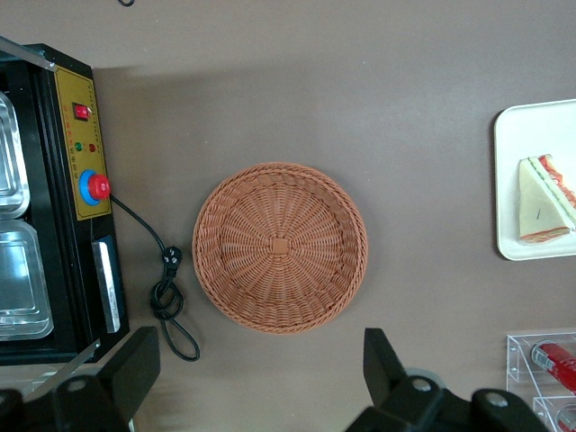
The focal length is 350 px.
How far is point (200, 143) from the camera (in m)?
0.615
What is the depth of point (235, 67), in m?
0.594
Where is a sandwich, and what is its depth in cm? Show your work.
Location: (546, 200)
Opposite edges: (547, 155), (547, 240)
Apparent size = 240 - 155 = 85 px
Real size ≈ 14.5 cm
Distance from the camera = focal length × real size / apparent size = 350 × 14.5 / 85 = 59.7 cm
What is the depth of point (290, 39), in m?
0.583
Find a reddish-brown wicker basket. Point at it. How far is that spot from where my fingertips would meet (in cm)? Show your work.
Where the fingertips would meet: pixel (264, 332), depth ≈ 16.3 cm
Reddish-brown wicker basket: pixel (281, 242), depth ≈ 61.7 cm
Forward = object depth - fingertip depth = 61.7 - 16.3 = 45.4 cm
Right of the fingertips ≈ -0.4 cm
Down from the fingertips ≈ -1.4 cm
Total distance = √(forward² + right² + down²) = √(45.4² + (-0.4)² + (-1.4)²) = 45.4 cm
